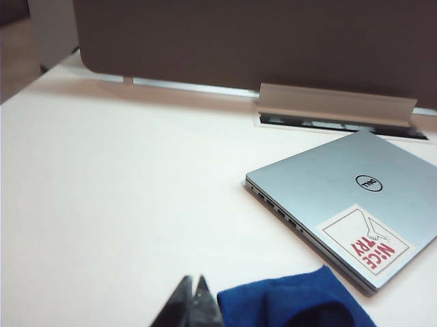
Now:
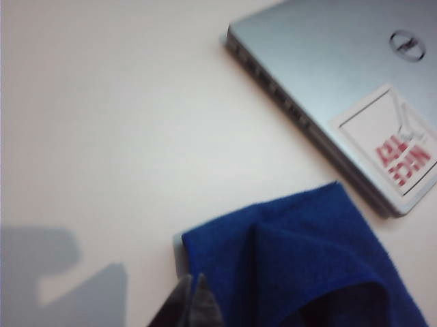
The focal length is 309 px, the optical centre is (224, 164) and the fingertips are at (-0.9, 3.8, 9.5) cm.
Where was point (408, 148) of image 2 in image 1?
[376, 244]
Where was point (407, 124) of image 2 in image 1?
[374, 230]
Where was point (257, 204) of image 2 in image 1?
[268, 279]
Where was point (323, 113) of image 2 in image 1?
[311, 221]
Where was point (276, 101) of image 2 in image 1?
[279, 217]
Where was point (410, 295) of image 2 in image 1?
out of view
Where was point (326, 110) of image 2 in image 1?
[313, 220]
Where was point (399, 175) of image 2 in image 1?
[370, 261]
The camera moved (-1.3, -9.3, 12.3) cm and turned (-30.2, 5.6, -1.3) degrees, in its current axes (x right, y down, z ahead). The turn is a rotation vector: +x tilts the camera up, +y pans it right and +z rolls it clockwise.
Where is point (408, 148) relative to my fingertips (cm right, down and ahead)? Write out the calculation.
Same point in image 1: (376, 244)
Lens distortion: small
Corrected for the turn = (376, 244) rotated by (30.2, -5.6, 1.3) degrees = (340, 80)
Disparity in x = 340 - 408 = -68 px
Pixels from centre = 340 - 224 = 116 px
Depth = (focal length × move right - pixels from centre × move ahead) / disparity = (309 × (-1.3) - 116 × 12.3) / (-68) = (-401.7 - 1426.8) / (-68) = -1828.5 / (-68) = 26.9 cm
Right of the camera = (x - centre x) × depth / focal length = (408 - 224) × 26.9 / 309 = 16.0 cm
Down from the camera = (y - centre y) × depth / focal length = (148 - 164) × 26.9 / 309 = -1.4 cm
Offset = (right, down, depth) - fingertips = (16.0, -1.4, 26.9) - (-0.9, 3.8, 9.5) = (16.9, -5.2, 17.4) cm
Would closing now pinch that exact spot? no
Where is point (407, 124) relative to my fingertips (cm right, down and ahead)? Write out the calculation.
Same point in image 1: (374, 230)
Lens distortion: small
Corrected for the turn = (374, 230) rotated by (30.2, -5.6, 1.3) degrees = (341, 66)
Disparity in x = 341 - 407 = -66 px
Pixels from centre = 341 - 224 = 117 px
Depth = (focal length × move right - pixels from centre × move ahead) / disparity = (309 × (-1.3) - 117 × 12.3) / (-66) = (-401.7 - 1439.1) / (-66) = -1840.8 / (-66) = 27.9 cm
Right of the camera = (x - centre x) × depth / focal length = (407 - 224) × 27.9 / 309 = 16.5 cm
Down from the camera = (y - centre y) × depth / focal length = (124 - 164) × 27.9 / 309 = -3.6 cm
Offset = (right, down, depth) - fingertips = (16.5, -3.6, 27.9) - (-0.9, 3.8, 9.5) = (17.4, -7.4, 18.4) cm
Would closing now pinch that exact spot? no
